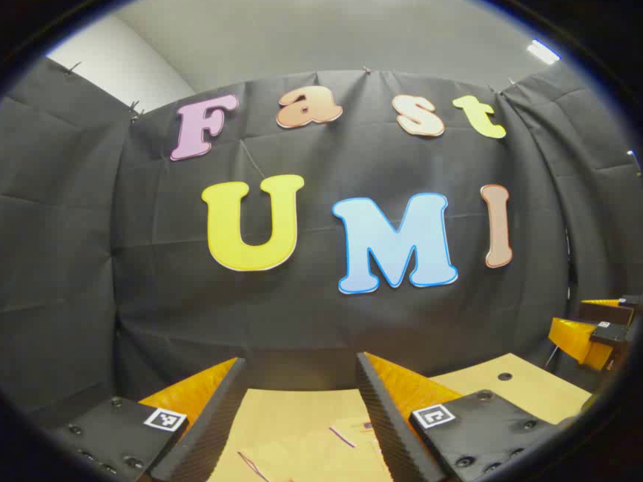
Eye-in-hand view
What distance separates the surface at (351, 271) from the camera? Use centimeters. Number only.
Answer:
70.8
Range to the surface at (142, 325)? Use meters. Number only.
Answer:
0.668
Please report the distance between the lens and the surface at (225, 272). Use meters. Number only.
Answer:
0.711
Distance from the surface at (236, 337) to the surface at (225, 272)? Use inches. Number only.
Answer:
9.8
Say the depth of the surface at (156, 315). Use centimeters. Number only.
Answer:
67.8
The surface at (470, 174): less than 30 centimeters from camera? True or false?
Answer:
false
